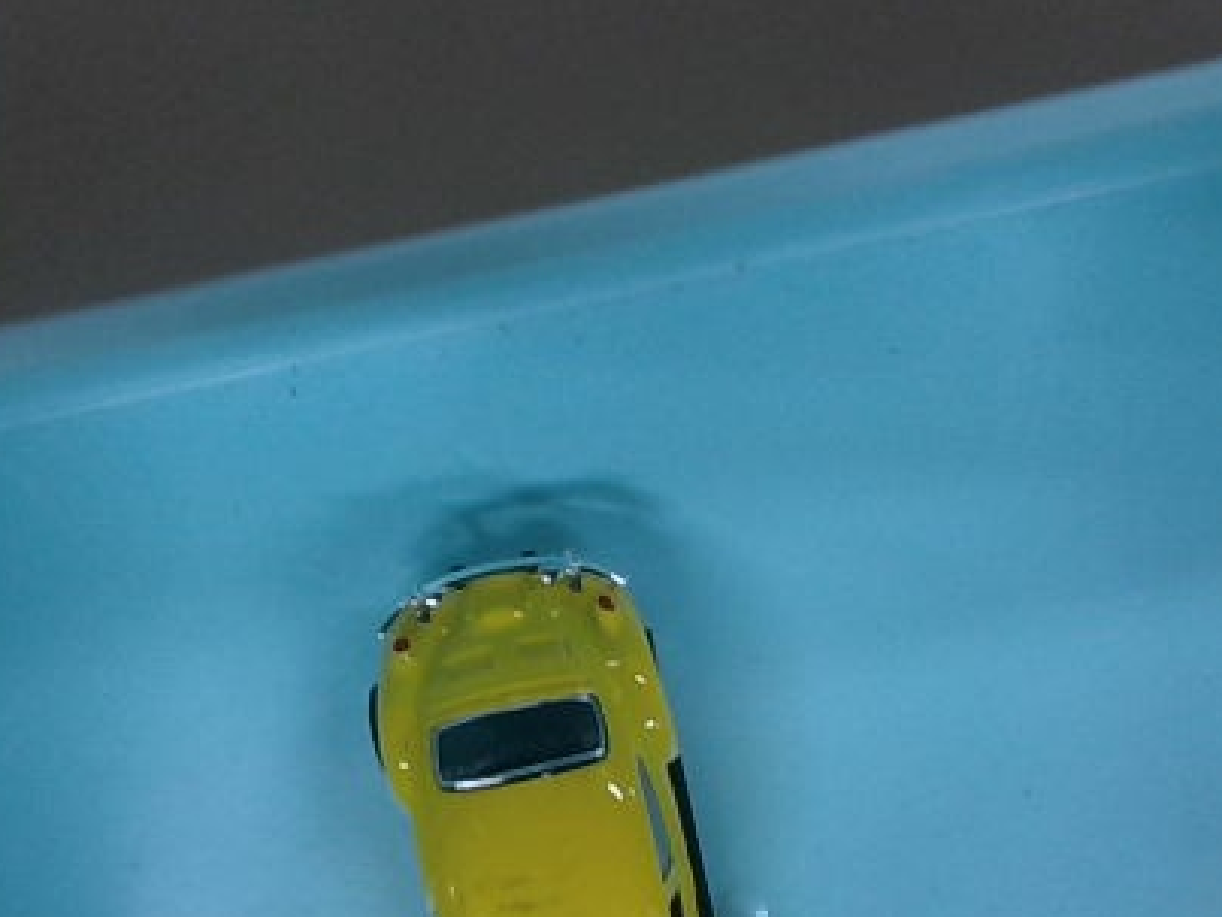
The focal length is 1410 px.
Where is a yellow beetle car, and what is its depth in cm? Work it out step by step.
Pixel: (521, 727)
Opposite edges: (431, 904), (695, 836)
Size in the image = sqrt((695 - 431)^2 + (904 - 836)^2) = 273 px
Actual size: about 3.9 cm
Distance from the camera = focal length * actual size / size in the image = 1410 * 3.9 / 273 = 20.1 cm
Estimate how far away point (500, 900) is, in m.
0.198
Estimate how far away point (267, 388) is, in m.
0.222
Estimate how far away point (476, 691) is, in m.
0.194
